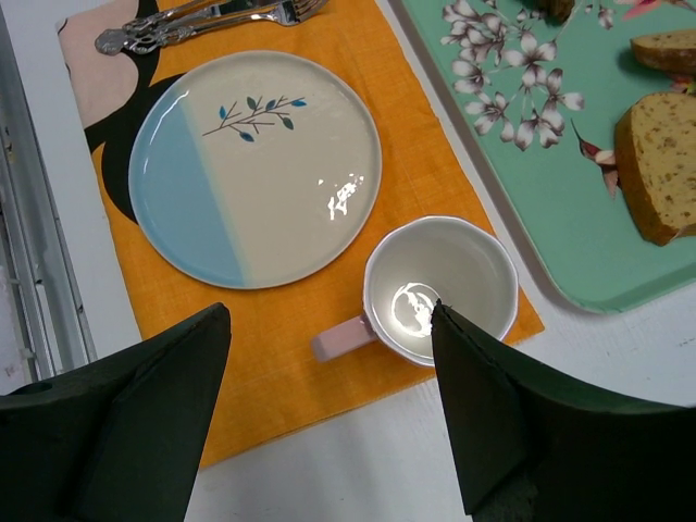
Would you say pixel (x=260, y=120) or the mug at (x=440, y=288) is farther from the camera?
Pixel (x=260, y=120).

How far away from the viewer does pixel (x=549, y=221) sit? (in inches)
13.6 in.

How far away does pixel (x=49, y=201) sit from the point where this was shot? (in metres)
0.365 m.

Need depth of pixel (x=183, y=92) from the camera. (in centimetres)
36.8 cm.

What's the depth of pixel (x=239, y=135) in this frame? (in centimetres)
36.1 cm.

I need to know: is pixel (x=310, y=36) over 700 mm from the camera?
No.

